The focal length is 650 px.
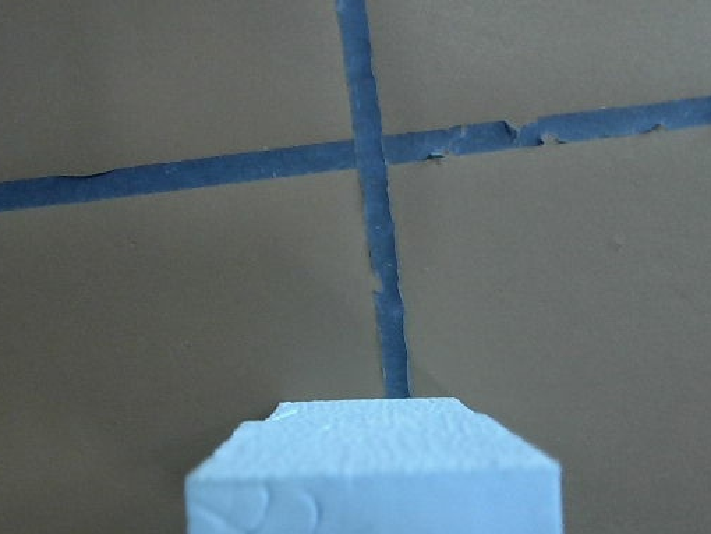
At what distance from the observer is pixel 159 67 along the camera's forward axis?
22.0 centimetres

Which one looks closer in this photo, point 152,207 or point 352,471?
point 352,471

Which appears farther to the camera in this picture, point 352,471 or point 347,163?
point 347,163

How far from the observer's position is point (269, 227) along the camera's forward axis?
22.0 cm

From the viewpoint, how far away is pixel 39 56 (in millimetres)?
218

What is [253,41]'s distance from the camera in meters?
0.22

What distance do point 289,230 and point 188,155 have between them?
4.2 centimetres

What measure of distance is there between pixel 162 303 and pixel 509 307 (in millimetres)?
118

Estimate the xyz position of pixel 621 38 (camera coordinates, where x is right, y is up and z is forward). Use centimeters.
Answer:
(9.1, 7.9, 22.8)

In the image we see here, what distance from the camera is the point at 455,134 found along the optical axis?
224 millimetres

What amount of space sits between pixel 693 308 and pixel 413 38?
0.13 meters

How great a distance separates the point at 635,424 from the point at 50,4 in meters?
0.24

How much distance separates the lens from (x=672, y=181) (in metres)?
0.23

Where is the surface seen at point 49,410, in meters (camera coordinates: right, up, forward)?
(-0.103, -0.048, 0.215)

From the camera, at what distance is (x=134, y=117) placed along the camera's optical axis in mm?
219

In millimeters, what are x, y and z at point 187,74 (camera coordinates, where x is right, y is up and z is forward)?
(-57, 65, 220)

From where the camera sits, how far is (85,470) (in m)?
0.21

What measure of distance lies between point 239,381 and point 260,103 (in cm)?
9.5

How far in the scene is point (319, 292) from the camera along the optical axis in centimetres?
22.0

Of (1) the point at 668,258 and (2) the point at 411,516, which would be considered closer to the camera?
(2) the point at 411,516

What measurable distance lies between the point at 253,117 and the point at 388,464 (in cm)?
13.6
